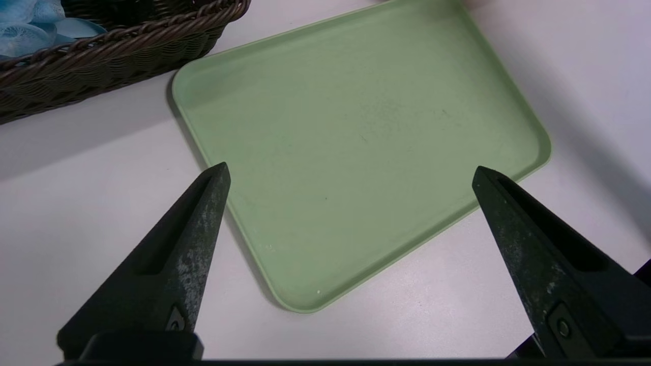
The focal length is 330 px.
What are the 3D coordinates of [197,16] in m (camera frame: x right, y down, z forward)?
(-0.097, -0.128, 0.247)

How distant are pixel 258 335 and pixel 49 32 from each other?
0.923 ft

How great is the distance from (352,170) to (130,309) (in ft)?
0.945

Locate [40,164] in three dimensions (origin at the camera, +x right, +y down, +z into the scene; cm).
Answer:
(-24.8, -1.8, 28.3)

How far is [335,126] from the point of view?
35.2 centimetres

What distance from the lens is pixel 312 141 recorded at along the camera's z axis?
34.1 cm

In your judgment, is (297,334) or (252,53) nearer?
(297,334)

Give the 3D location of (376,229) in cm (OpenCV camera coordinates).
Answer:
(5.1, 4.4, 33.1)

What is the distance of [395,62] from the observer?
394 millimetres

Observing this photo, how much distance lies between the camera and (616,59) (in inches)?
19.30

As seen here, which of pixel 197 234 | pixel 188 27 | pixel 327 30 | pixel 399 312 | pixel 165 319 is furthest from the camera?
pixel 327 30

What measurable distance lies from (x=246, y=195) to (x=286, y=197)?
0.124 ft

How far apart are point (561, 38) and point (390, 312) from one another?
47.1 centimetres

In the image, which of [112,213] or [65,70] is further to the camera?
[112,213]

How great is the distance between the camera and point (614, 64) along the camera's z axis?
1.594 feet

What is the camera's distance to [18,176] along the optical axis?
0.908 feet

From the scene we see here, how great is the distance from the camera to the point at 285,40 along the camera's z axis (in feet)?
1.201

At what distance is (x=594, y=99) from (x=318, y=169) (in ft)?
1.370

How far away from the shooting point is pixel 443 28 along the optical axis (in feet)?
1.404

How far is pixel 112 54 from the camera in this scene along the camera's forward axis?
0.736 ft

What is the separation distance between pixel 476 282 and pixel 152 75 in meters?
0.392

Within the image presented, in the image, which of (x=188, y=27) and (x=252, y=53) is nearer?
(x=188, y=27)

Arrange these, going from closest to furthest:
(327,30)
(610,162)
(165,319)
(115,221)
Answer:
(165,319)
(115,221)
(327,30)
(610,162)
